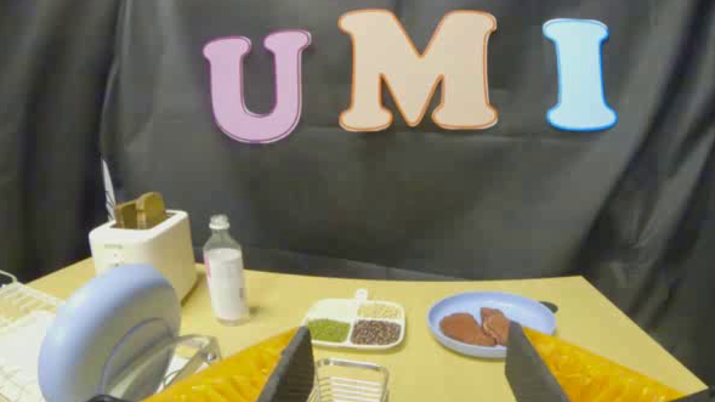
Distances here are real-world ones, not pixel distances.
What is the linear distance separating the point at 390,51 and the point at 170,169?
674 millimetres

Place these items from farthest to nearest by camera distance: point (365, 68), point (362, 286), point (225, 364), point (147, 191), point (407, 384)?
point (147, 191)
point (365, 68)
point (362, 286)
point (407, 384)
point (225, 364)

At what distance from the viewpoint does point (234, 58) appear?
36.68 inches

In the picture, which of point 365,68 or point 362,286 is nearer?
point 362,286

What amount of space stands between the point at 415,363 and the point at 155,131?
0.932 m

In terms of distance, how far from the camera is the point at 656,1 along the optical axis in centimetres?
67.2

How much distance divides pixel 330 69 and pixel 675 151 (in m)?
0.863

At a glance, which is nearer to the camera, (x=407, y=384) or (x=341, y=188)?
(x=407, y=384)

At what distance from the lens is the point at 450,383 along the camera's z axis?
0.433 meters

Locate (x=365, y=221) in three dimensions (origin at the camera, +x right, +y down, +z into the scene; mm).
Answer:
(19, 57, 950)

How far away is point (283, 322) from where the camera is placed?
0.618 m

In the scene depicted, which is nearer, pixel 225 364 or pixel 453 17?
pixel 225 364

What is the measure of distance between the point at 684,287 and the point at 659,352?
56.7cm

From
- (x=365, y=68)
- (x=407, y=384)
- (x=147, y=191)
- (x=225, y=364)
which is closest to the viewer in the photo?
(x=225, y=364)

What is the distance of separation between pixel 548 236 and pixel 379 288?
1.351ft

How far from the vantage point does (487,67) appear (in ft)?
2.709

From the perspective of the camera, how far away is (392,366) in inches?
19.03

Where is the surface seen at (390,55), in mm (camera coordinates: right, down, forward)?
(68, -384, 858)

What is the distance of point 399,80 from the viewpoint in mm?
865

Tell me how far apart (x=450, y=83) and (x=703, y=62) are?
67.4cm

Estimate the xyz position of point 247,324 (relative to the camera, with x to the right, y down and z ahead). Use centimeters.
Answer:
(-18.4, 23.1, 60.5)

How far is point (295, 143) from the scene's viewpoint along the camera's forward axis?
37.33 inches

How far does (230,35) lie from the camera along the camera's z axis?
3.014ft
